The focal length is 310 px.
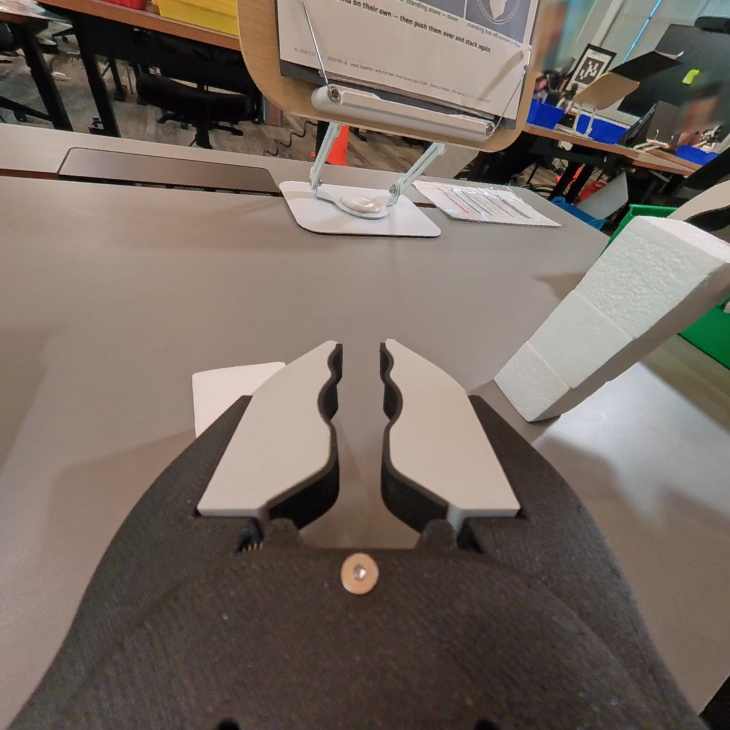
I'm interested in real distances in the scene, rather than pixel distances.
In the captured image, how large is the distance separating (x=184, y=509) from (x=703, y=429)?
0.428 meters

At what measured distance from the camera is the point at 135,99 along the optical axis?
117.21 inches

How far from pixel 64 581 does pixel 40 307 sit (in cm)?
19.7

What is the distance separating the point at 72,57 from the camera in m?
3.379

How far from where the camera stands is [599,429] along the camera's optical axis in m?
0.263

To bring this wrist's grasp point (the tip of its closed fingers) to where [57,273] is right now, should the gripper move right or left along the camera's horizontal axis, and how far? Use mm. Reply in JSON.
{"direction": "left", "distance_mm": 250}

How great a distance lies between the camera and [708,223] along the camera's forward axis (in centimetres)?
19.3

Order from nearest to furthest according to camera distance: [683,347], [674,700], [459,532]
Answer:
[674,700], [459,532], [683,347]

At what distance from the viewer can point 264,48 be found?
0.265 metres

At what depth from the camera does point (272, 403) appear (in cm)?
9.1

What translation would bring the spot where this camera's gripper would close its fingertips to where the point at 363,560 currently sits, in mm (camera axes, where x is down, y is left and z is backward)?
(43, -1, 92)

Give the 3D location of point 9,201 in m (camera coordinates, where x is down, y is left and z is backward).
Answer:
(-0.161, 0.350, -0.301)

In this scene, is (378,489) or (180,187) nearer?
(378,489)

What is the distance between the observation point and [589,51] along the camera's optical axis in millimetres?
2479

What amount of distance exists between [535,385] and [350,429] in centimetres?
14.8

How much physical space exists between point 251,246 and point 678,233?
347 mm

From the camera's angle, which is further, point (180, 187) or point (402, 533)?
point (180, 187)

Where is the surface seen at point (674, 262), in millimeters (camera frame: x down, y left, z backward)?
(-53, -159, -157)

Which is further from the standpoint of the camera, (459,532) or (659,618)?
(659,618)

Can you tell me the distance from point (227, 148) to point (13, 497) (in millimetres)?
3246

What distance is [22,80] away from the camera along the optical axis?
8.537 ft

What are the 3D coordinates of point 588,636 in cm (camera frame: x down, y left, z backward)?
(3.8, -3.2, -4.3)

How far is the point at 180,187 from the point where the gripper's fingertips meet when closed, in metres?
0.428

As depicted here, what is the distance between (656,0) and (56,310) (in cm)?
890.7

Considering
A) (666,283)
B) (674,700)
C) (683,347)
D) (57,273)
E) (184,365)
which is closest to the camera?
(674,700)

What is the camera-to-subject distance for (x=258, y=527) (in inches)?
2.48

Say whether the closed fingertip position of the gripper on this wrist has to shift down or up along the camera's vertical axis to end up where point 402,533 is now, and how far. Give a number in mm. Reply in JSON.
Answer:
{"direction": "down", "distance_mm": 105}
